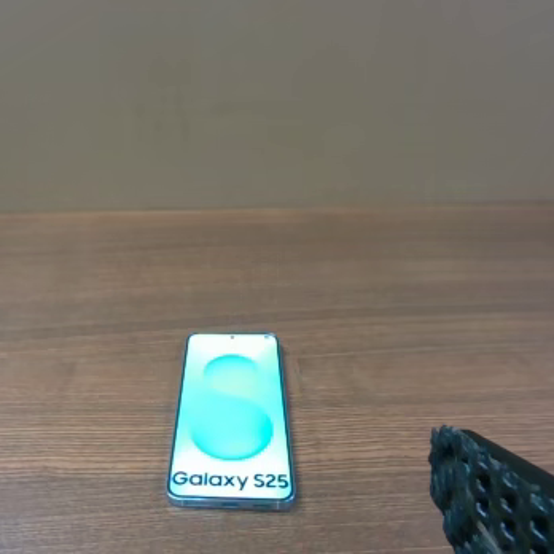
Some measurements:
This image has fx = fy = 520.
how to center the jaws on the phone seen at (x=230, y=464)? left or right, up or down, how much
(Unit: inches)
right by 0.6; down by 6.1
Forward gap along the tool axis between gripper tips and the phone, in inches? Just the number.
5.6
